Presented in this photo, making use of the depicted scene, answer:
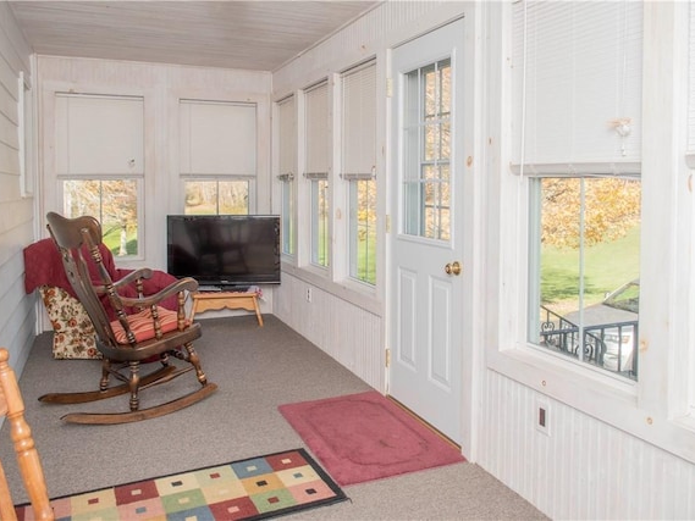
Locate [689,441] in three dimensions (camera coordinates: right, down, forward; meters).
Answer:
(0.98, 0.52, 2.02)

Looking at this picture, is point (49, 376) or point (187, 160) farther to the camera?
point (187, 160)

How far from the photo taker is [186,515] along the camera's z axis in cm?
276

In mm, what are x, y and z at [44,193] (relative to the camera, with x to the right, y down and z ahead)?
(-2569, -570, 6079)

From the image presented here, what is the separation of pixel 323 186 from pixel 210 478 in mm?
3052

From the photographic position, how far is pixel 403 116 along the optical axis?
398 centimetres

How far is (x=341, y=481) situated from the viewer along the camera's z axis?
3.05 meters

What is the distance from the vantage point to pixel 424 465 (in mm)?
3213

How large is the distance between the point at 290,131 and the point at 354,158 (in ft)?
5.29

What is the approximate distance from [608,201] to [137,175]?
15.9ft

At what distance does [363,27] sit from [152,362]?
2702mm

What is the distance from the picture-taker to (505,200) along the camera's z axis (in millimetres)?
2932

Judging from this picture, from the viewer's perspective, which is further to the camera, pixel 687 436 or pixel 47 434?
pixel 47 434

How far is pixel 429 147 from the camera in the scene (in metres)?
3.73

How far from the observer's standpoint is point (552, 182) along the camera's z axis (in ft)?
9.06

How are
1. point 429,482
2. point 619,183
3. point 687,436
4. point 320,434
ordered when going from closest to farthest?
point 687,436
point 619,183
point 429,482
point 320,434

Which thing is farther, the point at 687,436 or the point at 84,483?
the point at 84,483

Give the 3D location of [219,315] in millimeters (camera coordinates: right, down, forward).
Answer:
(-1201, 515, 6687)

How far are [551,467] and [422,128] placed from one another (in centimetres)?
192

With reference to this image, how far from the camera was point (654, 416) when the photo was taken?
84.9 inches

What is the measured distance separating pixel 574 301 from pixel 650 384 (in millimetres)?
550

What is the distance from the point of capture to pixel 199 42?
5.43 metres

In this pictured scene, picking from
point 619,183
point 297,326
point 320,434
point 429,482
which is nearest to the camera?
point 619,183
